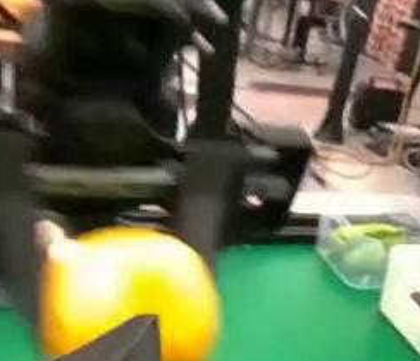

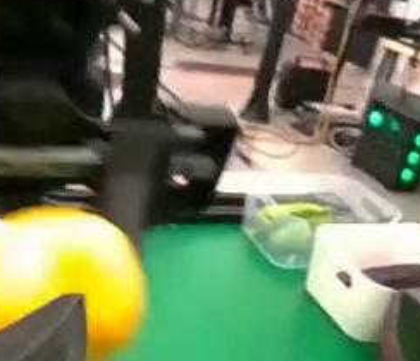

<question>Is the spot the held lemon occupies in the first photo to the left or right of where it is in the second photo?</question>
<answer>Right.</answer>
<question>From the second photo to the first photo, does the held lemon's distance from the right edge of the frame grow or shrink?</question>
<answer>Shrink.</answer>
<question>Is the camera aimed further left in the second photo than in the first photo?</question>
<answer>No.</answer>
